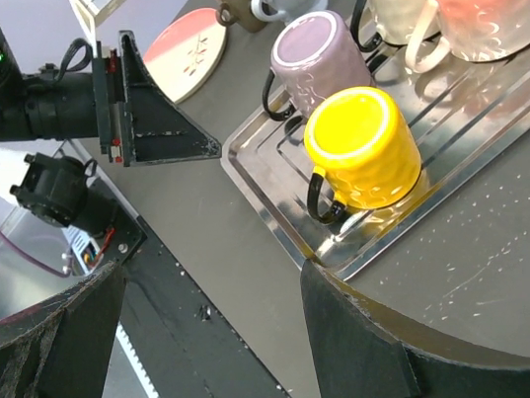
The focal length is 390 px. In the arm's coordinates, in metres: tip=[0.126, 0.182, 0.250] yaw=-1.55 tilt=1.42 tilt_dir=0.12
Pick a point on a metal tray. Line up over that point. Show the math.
Metal tray: at (466, 111)
Going straight down, the gripper lands at: (375, 359)
Offset right in the image: about 0.127 m
Offset up in the image: about 0.210 m
Image right, in the arm's axes = (cos(yaw), sin(yaw)) = (cos(-1.55), sin(-1.55)) = (0.021, -1.000)
Image up, in the arm's axes = (-sin(yaw), cos(yaw)) = (1.000, 0.021)
Move = offset right * image right + offset up * image up = 0.127 * (0.021, -1.000) + 0.210 * (1.000, 0.021) = (0.213, -0.123) m
New position = tip + move = (0.126, 0.182) + (0.213, -0.123) = (0.339, 0.059) m
Length of the move = sqrt(0.213^2 + (-0.123)^2) = 0.246 m
Lined up before the move (within 0.02 m)? 0.246 >= 0.02, so no
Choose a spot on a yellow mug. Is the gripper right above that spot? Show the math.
Yellow mug: at (361, 147)
Going straight down, the gripper lands at: (375, 359)
Offset right in the image: about 0.040 m (measured parallel to the ground, though from here the point appears left of the landing spot)
Offset up in the image: about 0.148 m
Image right, in the arm's axes = (cos(yaw), sin(yaw)) = (cos(-1.55), sin(-1.55)) = (0.021, -1.000)
Image up, in the arm's axes = (-sin(yaw), cos(yaw)) = (1.000, 0.021)
Move = offset right * image right + offset up * image up = 0.040 * (0.021, -1.000) + 0.148 * (1.000, 0.021) = (0.149, -0.037) m
New position = tip + move = (0.126, 0.182) + (0.149, -0.037) = (0.275, 0.145) m
Length of the move = sqrt(0.149^2 + (-0.037)^2) = 0.154 m
Lined up (within 0.02 m)? 0.154 >= 0.02, so no
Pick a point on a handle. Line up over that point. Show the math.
Handle: at (429, 61)
Going straight down, the gripper lands at: (375, 359)
Offset right in the image: about 0.113 m
Offset up in the image: about 0.273 m
Image right, in the arm's axes = (cos(yaw), sin(yaw)) = (cos(-1.55), sin(-1.55)) = (0.021, -1.000)
Image up, in the arm's axes = (-sin(yaw), cos(yaw)) = (1.000, 0.021)
Move = offset right * image right + offset up * image up = 0.113 * (0.021, -1.000) + 0.273 * (1.000, 0.021) = (0.275, -0.107) m
New position = tip + move = (0.126, 0.182) + (0.275, -0.107) = (0.401, 0.075) m
Length of the move = sqrt(0.275^2 + (-0.107)^2) = 0.295 m
Lined up before the move (within 0.02 m)? 0.295 >= 0.02, so no
